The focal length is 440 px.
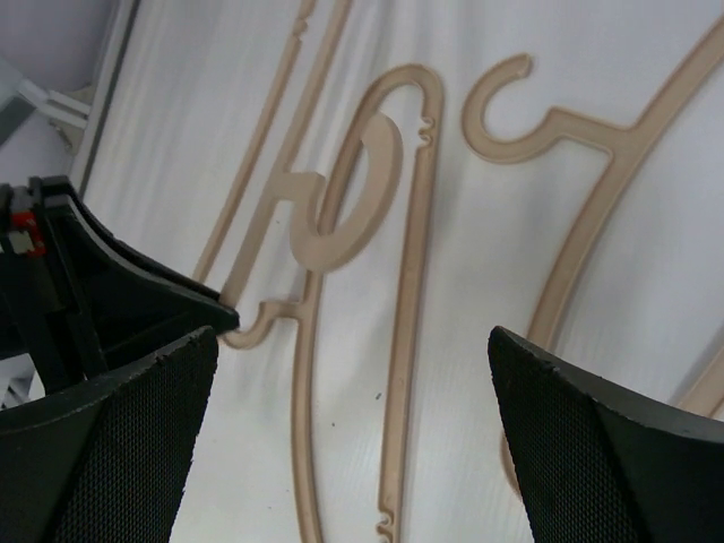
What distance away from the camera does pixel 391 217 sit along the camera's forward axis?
0.353 meters

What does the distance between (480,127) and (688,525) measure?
300mm

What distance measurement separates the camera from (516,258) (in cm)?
29.2

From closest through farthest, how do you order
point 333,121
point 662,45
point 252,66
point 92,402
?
point 92,402
point 662,45
point 333,121
point 252,66

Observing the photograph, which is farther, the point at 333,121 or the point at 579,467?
the point at 333,121

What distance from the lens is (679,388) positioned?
231 millimetres

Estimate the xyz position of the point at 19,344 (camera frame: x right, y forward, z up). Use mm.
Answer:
(-160, 205, -32)

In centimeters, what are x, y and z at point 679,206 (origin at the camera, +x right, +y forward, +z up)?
(17.8, 24.5, 3.9)

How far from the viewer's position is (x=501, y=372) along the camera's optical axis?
0.137m

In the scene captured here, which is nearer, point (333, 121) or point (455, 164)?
point (455, 164)

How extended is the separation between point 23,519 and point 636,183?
301 millimetres

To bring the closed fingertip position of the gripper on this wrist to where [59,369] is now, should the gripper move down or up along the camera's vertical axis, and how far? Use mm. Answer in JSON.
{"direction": "down", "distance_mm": 25}

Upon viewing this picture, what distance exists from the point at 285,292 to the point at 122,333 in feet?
0.588

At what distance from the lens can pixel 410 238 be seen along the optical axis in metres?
0.340

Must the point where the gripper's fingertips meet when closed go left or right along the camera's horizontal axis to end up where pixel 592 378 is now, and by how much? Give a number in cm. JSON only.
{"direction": "right", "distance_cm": 5.6}

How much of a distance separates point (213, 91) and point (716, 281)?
0.526 m

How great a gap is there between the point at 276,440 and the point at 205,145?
1.135ft

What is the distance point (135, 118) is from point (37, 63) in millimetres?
176

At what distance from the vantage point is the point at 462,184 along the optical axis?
32.4 centimetres

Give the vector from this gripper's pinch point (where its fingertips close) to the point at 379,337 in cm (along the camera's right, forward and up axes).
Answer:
(1.7, 19.1, -2.8)

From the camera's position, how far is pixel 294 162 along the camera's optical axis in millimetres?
428

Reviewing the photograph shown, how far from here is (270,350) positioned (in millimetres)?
401

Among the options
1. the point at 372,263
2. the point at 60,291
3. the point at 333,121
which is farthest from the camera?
the point at 333,121

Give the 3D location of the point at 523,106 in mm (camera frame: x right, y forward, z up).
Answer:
(113, 307, 118)

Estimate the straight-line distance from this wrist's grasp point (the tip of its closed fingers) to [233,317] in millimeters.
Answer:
147

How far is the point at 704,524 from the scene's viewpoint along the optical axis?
61 mm
